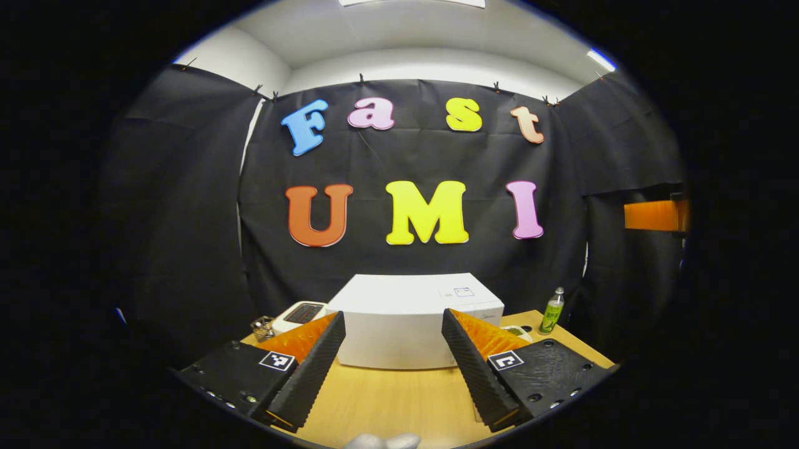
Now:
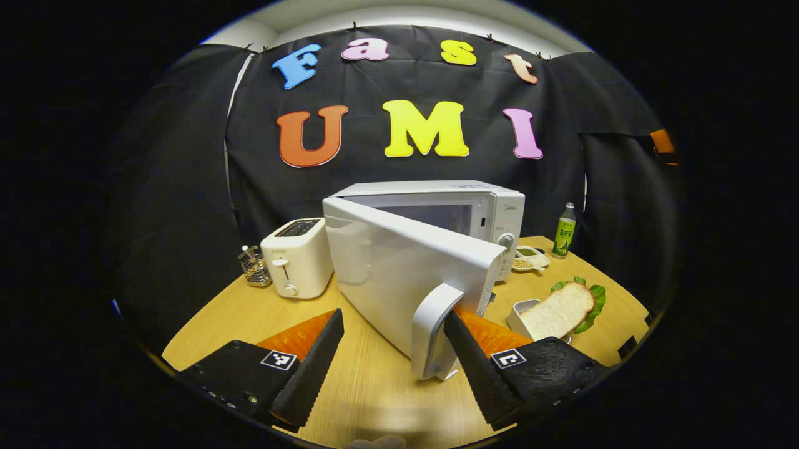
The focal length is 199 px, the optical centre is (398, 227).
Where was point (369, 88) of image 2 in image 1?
[373, 164]
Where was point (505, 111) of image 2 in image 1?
[508, 186]
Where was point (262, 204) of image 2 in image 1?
[272, 275]
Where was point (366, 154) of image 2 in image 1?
[369, 239]
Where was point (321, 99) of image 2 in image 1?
[327, 174]
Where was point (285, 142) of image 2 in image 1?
[294, 218]
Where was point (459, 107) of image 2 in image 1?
[461, 187]
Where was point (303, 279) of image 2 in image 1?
hidden
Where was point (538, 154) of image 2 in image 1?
[538, 232]
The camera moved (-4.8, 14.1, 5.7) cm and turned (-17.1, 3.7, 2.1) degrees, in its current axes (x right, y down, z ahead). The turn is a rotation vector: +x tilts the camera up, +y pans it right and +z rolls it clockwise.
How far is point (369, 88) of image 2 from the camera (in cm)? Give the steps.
In image 1: (373, 164)
Lens distortion: too large to triangulate
Depth by eye ≈ 63.1 cm
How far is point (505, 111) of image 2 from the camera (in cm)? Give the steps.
In image 1: (508, 186)
Lens distortion: too large to triangulate
Depth by eye ≈ 64.9 cm
